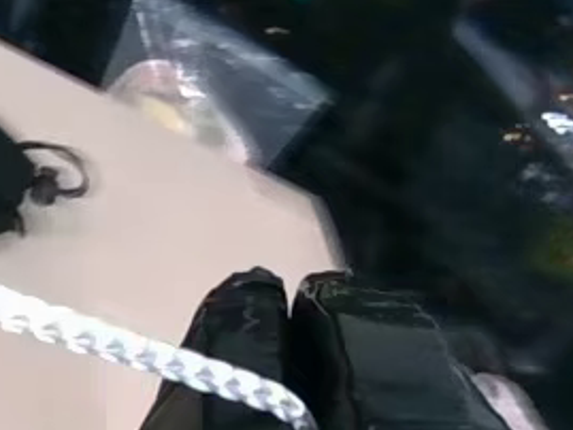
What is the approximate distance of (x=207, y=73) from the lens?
101.0 centimetres

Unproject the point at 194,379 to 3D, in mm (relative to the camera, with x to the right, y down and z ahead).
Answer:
(-7, 12, 63)

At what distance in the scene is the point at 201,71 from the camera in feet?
3.306

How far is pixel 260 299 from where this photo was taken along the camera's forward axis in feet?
0.265

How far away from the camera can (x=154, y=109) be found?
0.989 metres

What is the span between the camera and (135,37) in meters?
0.971

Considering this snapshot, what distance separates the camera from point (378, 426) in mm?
61

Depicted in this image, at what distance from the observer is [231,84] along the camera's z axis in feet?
3.351

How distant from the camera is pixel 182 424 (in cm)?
6.3

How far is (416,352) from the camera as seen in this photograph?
0.233ft
